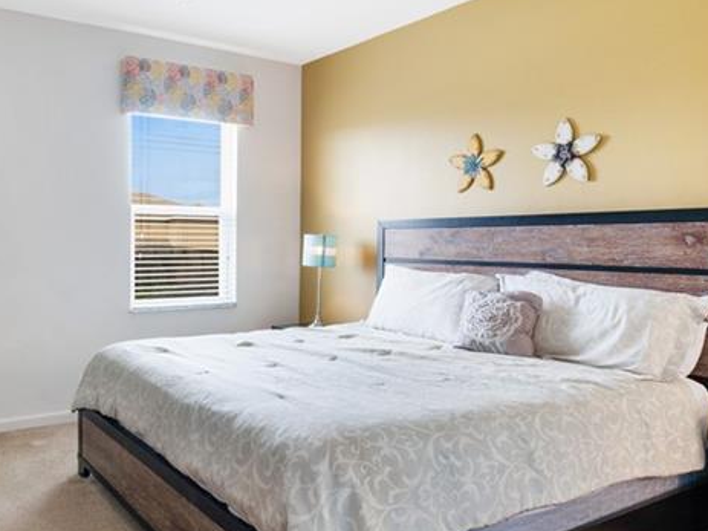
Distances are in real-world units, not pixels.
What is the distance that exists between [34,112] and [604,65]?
332cm

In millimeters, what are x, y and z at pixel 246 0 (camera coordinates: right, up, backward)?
(-681, 1635, -3716)

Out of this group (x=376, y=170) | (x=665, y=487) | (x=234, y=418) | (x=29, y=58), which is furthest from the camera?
(x=376, y=170)

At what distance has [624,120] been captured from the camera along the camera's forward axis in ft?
11.5

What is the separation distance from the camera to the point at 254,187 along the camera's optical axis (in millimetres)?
4971

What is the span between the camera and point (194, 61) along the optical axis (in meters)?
4.48

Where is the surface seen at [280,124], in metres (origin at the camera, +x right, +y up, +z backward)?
(-0.65, 1.18, -5.13)

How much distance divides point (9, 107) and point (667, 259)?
3713mm

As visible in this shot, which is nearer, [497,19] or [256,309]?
[497,19]

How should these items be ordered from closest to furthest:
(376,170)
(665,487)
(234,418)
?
(234,418) < (665,487) < (376,170)

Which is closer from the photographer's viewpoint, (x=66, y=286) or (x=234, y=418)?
(x=234, y=418)

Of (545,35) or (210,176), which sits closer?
(545,35)

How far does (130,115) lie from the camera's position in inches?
163

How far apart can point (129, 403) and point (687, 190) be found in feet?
9.05

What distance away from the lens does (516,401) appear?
2272mm

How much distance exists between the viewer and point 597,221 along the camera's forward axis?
3481mm

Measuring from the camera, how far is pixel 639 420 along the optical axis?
262 centimetres

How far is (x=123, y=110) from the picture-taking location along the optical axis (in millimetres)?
4073

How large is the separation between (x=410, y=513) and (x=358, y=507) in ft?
0.59

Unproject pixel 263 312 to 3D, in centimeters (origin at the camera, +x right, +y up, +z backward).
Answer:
(-79, -39, -510)

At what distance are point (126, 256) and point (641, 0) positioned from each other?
3.32 meters

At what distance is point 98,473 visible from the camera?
2.87 meters

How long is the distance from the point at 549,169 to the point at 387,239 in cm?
117
